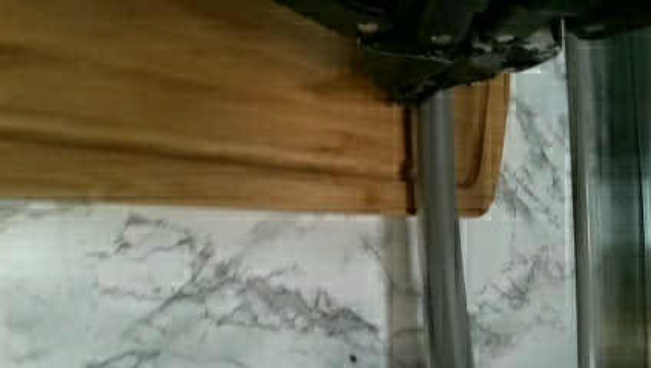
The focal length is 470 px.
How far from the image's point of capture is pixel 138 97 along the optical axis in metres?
0.142

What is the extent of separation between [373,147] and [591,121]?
0.197 m

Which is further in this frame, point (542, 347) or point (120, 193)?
point (542, 347)

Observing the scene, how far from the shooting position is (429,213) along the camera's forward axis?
18.7 centimetres

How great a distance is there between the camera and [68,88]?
0.433 ft

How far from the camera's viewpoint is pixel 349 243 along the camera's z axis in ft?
0.674

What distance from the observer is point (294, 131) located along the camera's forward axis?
17.2cm

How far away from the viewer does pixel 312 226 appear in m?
0.195

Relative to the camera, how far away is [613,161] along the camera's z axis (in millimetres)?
312

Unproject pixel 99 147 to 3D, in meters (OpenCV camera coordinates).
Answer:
(-0.067, -0.009, 0.136)

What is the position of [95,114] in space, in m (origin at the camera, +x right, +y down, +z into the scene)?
(-0.068, -0.019, 0.136)

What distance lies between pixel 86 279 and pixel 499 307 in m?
0.209

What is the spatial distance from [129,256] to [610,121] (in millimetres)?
302

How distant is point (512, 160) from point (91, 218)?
221mm

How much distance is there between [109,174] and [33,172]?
0.019m

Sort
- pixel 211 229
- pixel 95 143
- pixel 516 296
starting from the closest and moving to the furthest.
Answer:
pixel 95 143 → pixel 211 229 → pixel 516 296

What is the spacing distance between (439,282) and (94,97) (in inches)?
5.29

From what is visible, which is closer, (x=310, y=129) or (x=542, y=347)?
(x=310, y=129)

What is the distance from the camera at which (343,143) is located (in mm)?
183

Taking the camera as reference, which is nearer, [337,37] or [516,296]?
[337,37]

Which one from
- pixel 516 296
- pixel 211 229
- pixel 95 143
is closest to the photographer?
pixel 95 143

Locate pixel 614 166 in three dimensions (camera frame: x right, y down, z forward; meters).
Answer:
(0.185, -0.008, 0.312)

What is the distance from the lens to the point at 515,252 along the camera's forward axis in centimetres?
27.4
